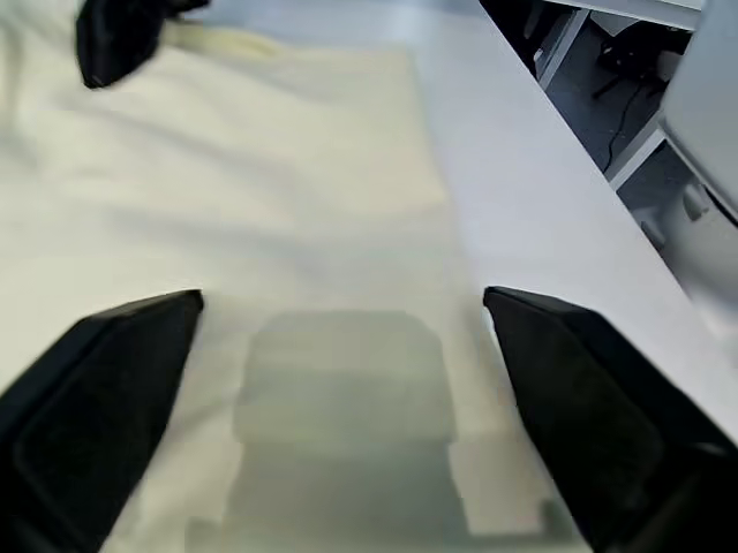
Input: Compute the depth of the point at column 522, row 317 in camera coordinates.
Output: about 3.2 inches
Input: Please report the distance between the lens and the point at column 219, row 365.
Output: about 3.6 inches
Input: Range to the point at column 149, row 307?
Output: about 3.0 inches
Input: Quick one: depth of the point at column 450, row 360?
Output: about 3.8 inches
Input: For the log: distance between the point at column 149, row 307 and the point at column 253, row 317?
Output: about 1.1 inches
